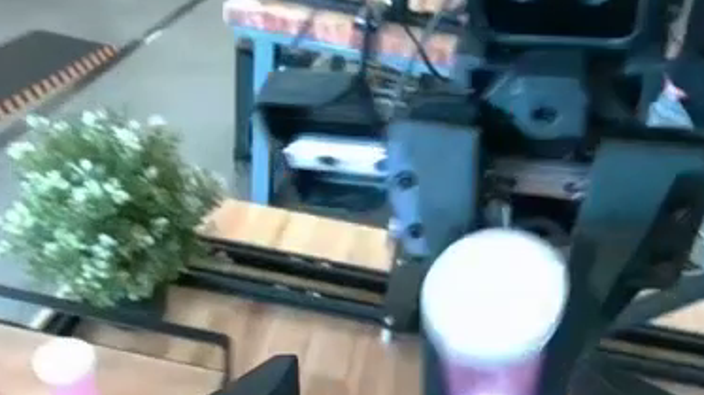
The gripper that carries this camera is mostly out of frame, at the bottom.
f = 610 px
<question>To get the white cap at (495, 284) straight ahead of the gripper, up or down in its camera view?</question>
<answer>up</answer>
